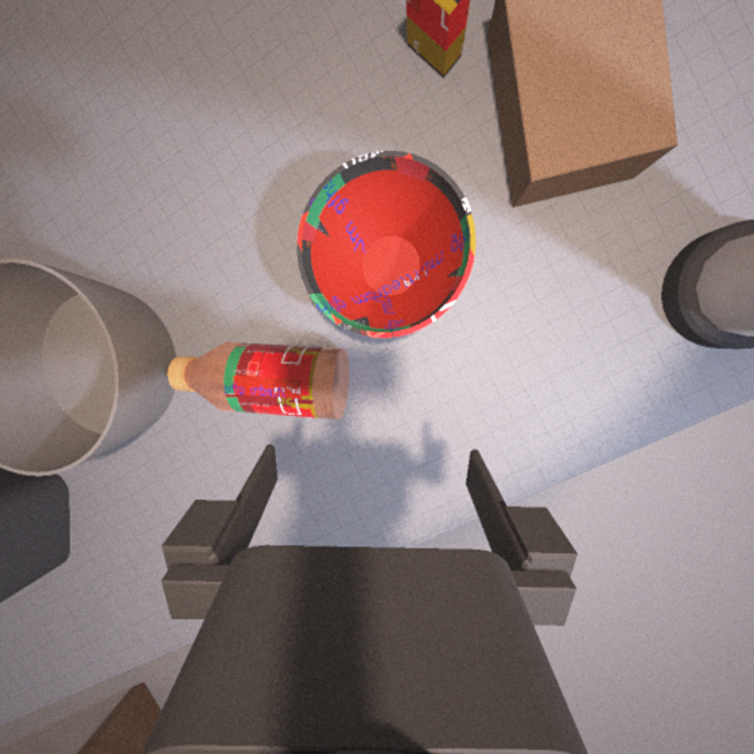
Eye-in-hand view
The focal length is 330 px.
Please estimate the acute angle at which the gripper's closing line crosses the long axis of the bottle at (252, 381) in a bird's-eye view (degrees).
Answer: approx. 1°
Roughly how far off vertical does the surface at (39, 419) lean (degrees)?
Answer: approx. 9°
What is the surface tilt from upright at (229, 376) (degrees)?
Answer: approx. 81°
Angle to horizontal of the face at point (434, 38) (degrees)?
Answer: approx. 90°
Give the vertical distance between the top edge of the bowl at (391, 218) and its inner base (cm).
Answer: approx. 5.8 centimeters
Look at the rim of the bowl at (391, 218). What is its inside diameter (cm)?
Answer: approx. 11.2 centimeters
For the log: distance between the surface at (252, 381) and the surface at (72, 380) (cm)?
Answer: approx. 22.4 centimeters
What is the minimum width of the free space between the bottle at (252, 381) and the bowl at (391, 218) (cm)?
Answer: approx. 2.4 centimeters
